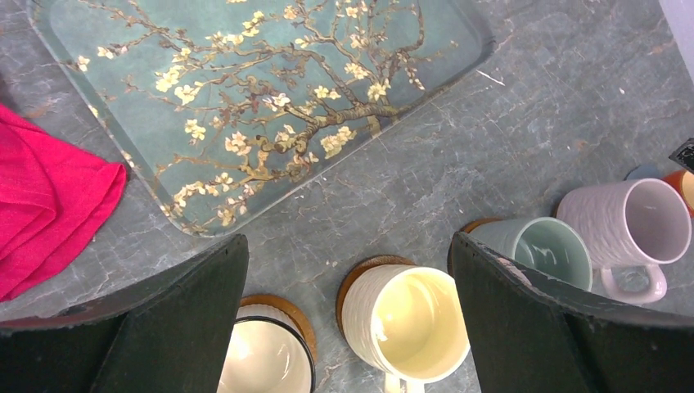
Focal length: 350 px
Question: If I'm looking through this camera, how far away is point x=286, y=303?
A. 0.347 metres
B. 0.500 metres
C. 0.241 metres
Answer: A

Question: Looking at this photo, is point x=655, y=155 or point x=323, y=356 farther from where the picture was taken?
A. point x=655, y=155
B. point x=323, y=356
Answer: A

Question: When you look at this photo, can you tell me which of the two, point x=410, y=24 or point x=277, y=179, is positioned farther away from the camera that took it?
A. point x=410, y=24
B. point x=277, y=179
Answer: A

